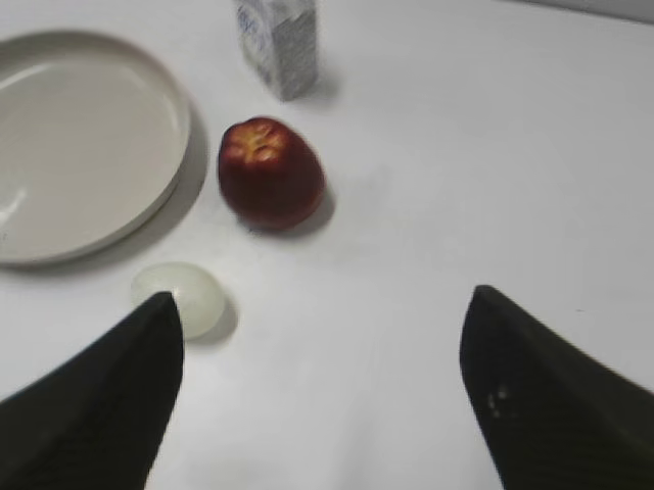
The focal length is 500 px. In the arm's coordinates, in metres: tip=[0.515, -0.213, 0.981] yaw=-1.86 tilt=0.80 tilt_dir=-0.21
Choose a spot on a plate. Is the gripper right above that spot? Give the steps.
Plate: at (96, 116)
Where the gripper would land: (343, 381)
Offset right in the picture ≈ -0.163 m
Offset up in the picture ≈ 0.174 m
Picture right, in the arm's axes = (cos(yaw), sin(yaw)) = (cos(-1.86), sin(-1.86)) = (-0.285, -0.958)
Picture up, in the arm's axes = (-sin(yaw), cos(yaw)) = (0.958, -0.285)
Move = offset right · picture right + offset up · picture up = -0.163 · (-0.285, -0.958) + 0.174 · (0.958, -0.285) = (0.213, 0.107) m
Target = tip + move = (0.515, -0.213) + (0.213, 0.107) = (0.728, -0.106) m
Distance to move = √(0.213² + 0.107²) = 0.238 m
Lined up (within 0.02 m)? 0.238 ≥ 0.02, so no
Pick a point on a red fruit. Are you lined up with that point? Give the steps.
Red fruit: at (271, 178)
Where the gripper would land: (343, 381)
Offset right in the picture ≈ -0.036 m
Offset up in the picture ≈ 0.105 m
Picture right, in the arm's axes = (cos(yaw), sin(yaw)) = (cos(-1.86), sin(-1.86)) = (-0.285, -0.958)
Picture up, in the arm's axes = (-sin(yaw), cos(yaw)) = (0.958, -0.285)
Move = offset right · picture right + offset up · picture up = -0.036 · (-0.285, -0.958) + 0.105 · (0.958, -0.285) = (0.111, 0.005) m
Target = tip + move = (0.515, -0.213) + (0.111, 0.005) = (0.626, -0.208) m
Distance to move = √(0.111² + 0.005²) = 0.111 m
Lined up (within 0.02 m)? 0.111 ≥ 0.02, so no
